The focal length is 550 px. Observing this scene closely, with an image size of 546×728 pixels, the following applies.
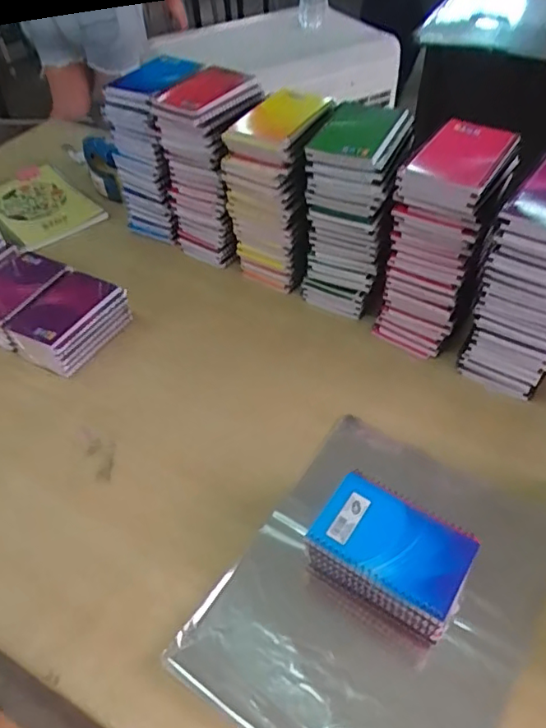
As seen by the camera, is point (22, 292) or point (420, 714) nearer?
point (420, 714)

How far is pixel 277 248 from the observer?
31.69 inches

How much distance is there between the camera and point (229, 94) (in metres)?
0.75

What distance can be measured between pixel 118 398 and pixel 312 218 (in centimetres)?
34.3

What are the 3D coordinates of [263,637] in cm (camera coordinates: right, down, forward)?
(-0.8, 24.5, 49.6)

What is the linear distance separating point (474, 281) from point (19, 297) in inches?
25.09

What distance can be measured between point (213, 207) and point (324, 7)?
859 millimetres

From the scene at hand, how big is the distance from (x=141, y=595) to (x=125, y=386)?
29.2 cm

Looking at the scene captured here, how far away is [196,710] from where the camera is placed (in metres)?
0.47

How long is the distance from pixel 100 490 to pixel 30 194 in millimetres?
692

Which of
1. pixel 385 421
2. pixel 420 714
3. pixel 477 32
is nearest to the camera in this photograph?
pixel 420 714

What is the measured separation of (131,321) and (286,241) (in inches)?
10.01

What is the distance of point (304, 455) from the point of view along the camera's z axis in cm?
63.4

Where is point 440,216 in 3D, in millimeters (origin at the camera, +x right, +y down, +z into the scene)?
(189, -166, 624)

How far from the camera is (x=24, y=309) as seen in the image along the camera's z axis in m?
0.76

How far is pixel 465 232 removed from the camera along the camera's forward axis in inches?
24.37

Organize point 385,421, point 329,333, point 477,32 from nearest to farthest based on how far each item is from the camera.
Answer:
point 385,421, point 329,333, point 477,32

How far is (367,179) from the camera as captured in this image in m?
0.64

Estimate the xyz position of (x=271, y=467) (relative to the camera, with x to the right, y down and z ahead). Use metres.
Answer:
(-0.001, 0.117, 0.623)

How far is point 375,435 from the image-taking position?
0.65 m

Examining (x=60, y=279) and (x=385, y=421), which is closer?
(x=385, y=421)

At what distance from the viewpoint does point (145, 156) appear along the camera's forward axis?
0.88 meters

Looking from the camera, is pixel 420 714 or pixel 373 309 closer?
pixel 420 714
